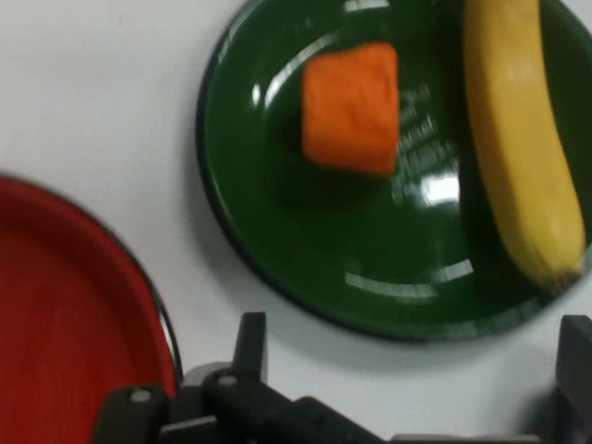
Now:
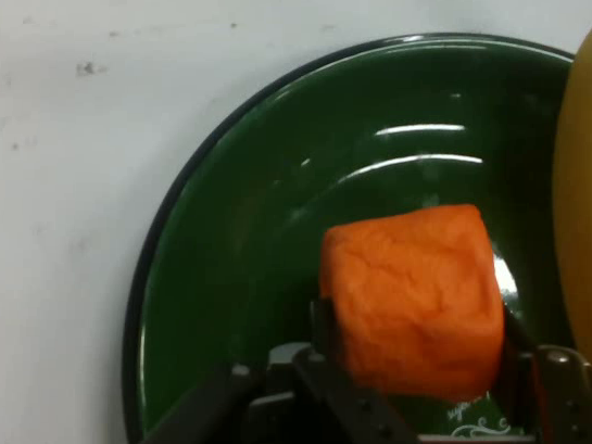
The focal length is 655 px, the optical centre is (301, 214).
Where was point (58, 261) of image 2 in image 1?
[149, 85]
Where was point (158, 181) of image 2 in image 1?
[210, 38]
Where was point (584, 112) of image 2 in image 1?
out of view
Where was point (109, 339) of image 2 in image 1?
[182, 131]
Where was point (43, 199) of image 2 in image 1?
[138, 48]
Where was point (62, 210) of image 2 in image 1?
[150, 55]
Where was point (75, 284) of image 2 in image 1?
[160, 100]
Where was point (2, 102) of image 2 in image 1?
out of view
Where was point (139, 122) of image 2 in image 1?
[197, 1]
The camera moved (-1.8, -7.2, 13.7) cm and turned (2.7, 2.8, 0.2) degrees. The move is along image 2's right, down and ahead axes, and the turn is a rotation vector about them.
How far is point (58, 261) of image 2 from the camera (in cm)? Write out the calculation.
In image 1: (149, 85)
Lens distortion: small
With the camera's turn undone = (149, 85) rotated by (-2.7, -2.8, -0.2) degrees = (116, 116)
Parallax in y = 116 − 261 = -145 px
Pixels from centre = 116 − 214 = -98 px
Depth = (focal length × move down − pixels from centre × move ahead) / parallax = (655 × (-7.2) − (-98) × 13.7) / (-145) = (-4716 − (-1342.6)) / (-145) = -3373.4 / (-145) = 23.3 cm
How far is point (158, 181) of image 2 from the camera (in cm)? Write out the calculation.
In image 1: (210, 38)
Lens distortion: small
With the camera's turn undone = (210, 38) rotated by (-2.7, -2.8, -0.2) degrees = (178, 70)
Parallax in y = 70 − 181 = -111 px
Pixels from centre = 70 − 214 = -144 px
Depth = (focal length × move down − pixels from centre × move ahead) / parallax = (655 × (-7.2) − (-144) × 13.7) / (-111) = (-4716 − (-1972.8)) / (-111) = -2743.2 / (-111) = 24.7 cm
